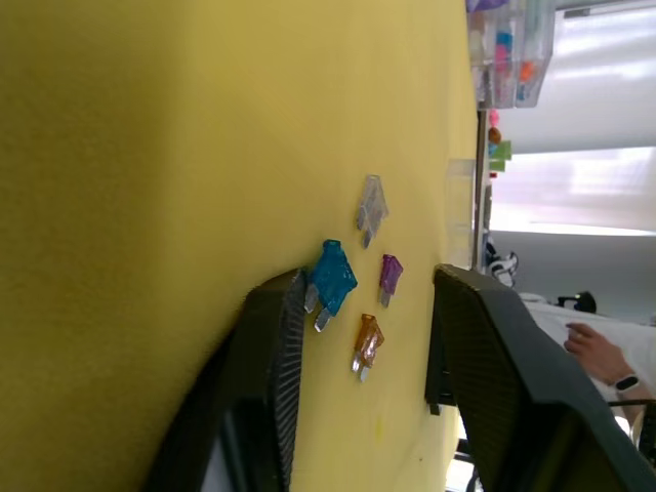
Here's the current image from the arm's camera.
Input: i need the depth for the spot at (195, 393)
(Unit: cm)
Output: 6.4 cm
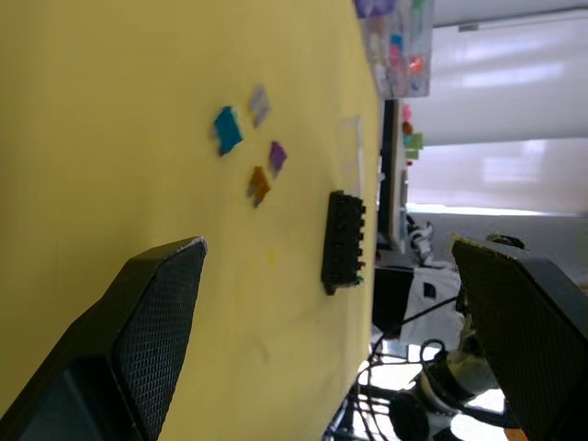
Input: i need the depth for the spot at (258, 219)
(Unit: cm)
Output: 19.9 cm
